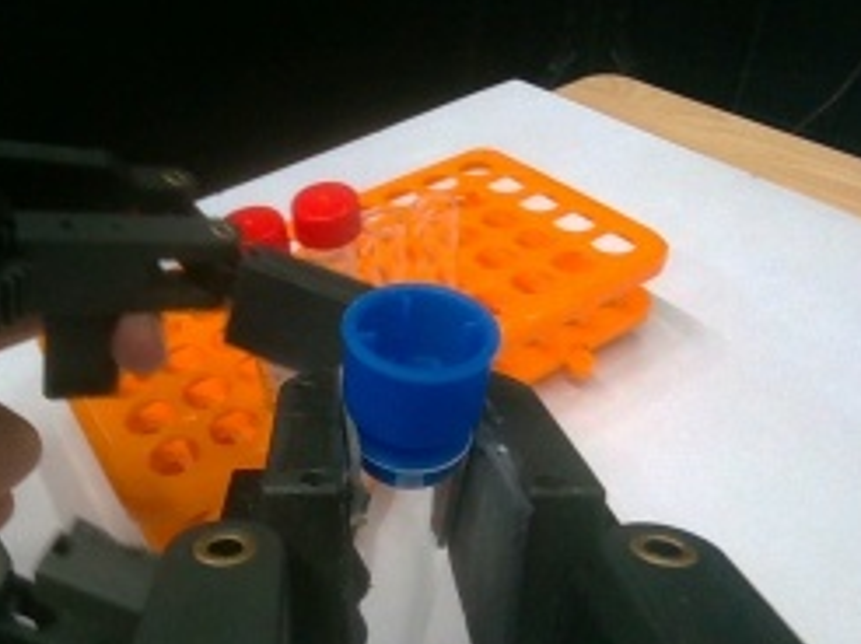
> How far does the cap located at [421, 334] extend at its longest (centimeters)?
2.0cm
> What's the actual width across the cap located at [421, 334] (centimeters)?
1.2cm
> Give me the range from the camera to the cap located at [421, 334]. In centimeters, please.
7.0cm
